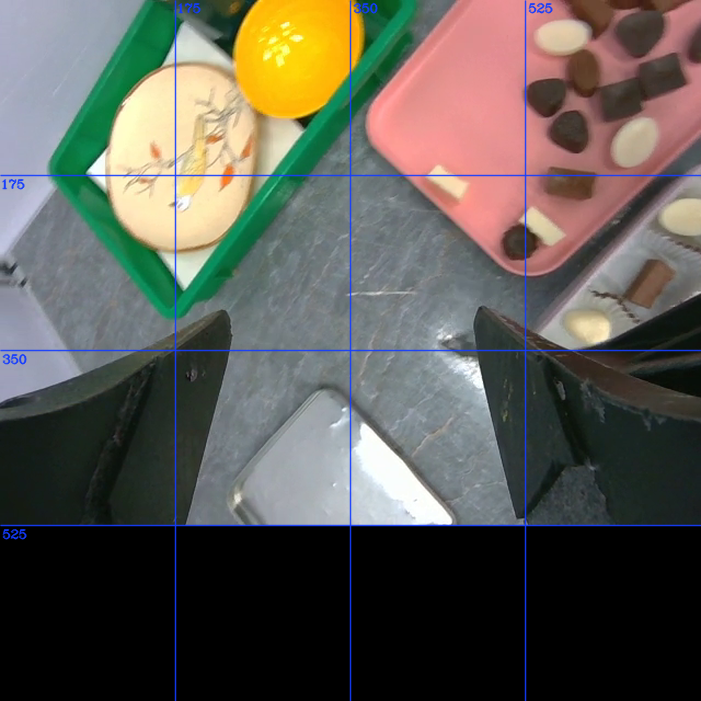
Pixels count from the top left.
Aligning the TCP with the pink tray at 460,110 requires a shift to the right.
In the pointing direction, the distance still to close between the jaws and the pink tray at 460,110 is 269 mm.
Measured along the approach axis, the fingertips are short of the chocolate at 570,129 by 218 mm.
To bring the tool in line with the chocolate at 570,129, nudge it right.
